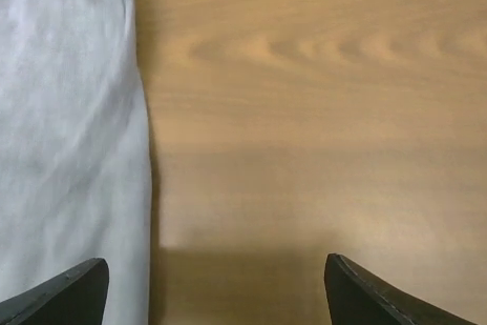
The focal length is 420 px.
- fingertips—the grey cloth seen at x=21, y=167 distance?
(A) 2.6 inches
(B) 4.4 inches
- (B)
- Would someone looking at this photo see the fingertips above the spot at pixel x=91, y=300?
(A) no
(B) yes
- (B)
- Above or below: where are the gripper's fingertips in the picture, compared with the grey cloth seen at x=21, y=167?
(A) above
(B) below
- (B)
